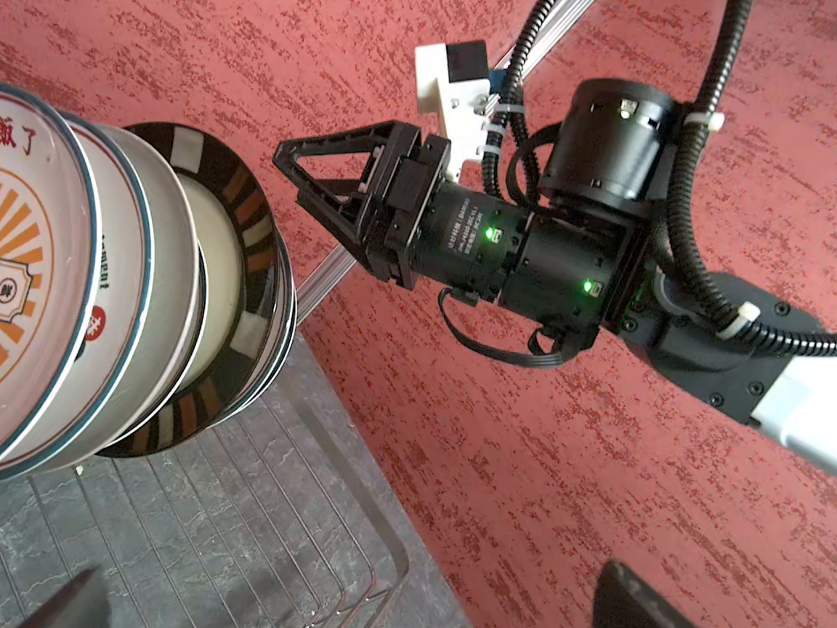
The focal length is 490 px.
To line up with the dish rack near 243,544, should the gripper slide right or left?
left

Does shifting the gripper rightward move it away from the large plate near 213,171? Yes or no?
yes

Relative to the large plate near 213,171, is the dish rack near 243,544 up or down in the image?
down

